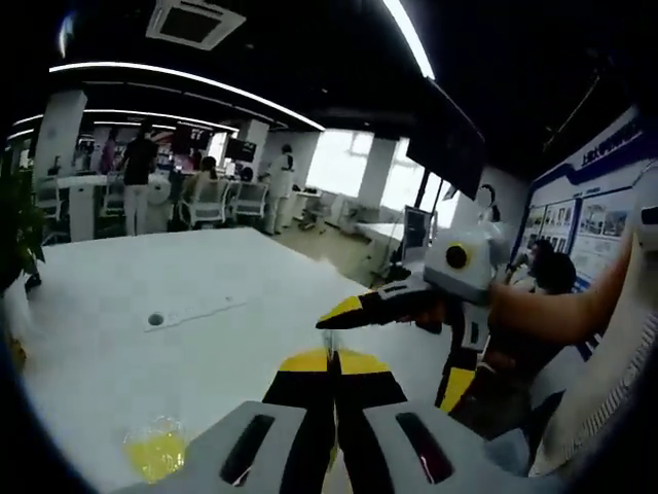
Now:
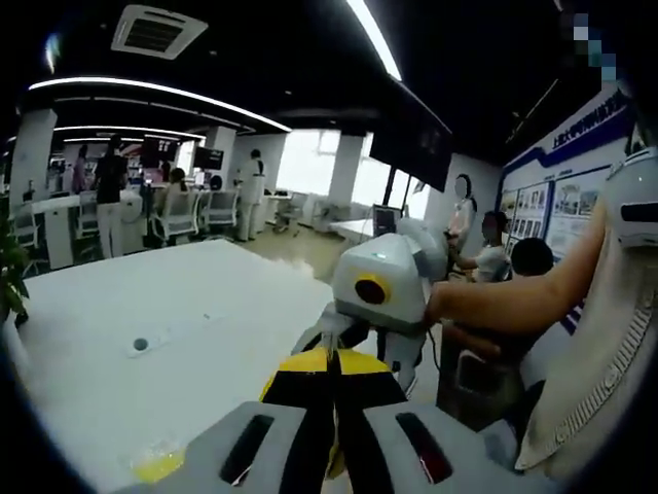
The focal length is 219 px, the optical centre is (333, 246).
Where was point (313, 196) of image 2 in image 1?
[342, 196]
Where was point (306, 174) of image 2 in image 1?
[337, 174]
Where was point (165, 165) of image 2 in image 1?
[196, 153]
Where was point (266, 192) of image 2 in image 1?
[295, 188]
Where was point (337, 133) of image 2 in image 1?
[370, 135]
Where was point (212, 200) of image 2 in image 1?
[241, 191]
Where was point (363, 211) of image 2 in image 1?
[391, 215]
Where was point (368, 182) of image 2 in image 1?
[398, 187]
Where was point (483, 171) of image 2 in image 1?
[512, 184]
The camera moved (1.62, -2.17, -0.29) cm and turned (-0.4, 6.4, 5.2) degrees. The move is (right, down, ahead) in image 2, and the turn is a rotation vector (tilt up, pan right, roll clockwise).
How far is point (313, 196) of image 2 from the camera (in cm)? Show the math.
In image 1: (342, 196)
Lens distortion: small
With the camera's turn undone = (342, 196) rotated by (0.4, -6.4, -5.2) degrees = (313, 195)
Disparity in y = 195 - 196 = -1 px, too small to triangulate
Depth by eye ~ 517.4 cm
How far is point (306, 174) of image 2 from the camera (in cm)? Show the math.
In image 1: (337, 174)
Lens distortion: small
With the camera's turn undone = (337, 174) rotated by (0.4, -6.4, -5.2) degrees = (306, 173)
Disparity in y = 173 - 174 = -1 px, too small to triangulate
Depth by eye ~ 536.0 cm
